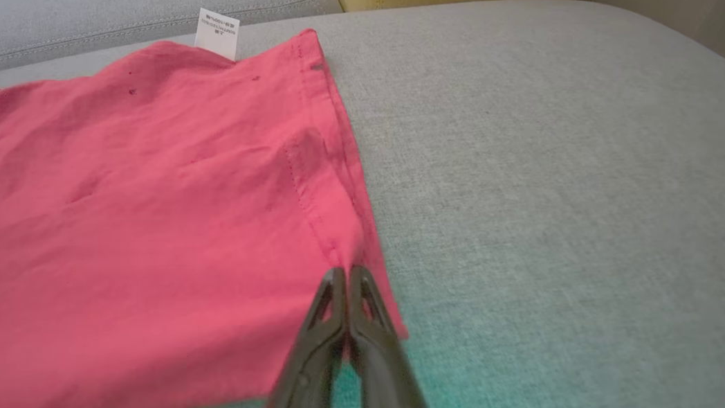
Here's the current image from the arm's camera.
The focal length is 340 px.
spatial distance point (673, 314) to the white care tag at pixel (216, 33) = 28cm
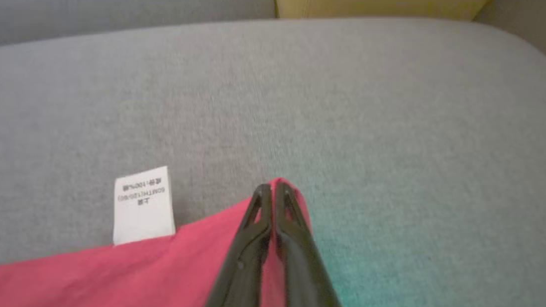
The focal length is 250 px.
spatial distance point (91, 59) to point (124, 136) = 9cm
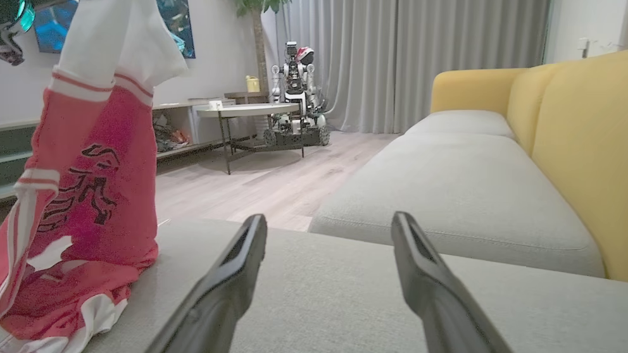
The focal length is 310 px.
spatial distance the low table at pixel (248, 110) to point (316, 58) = 224cm
